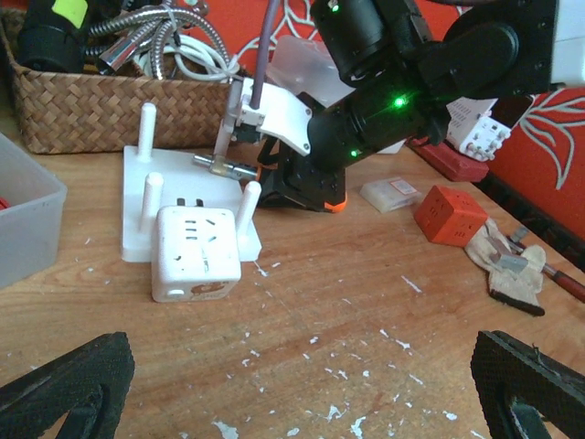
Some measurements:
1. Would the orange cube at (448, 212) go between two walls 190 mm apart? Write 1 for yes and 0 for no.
1
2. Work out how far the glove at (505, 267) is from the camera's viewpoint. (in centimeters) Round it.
47
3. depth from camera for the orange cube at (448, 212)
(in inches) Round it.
18
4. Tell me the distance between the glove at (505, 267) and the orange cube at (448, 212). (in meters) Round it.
0.11
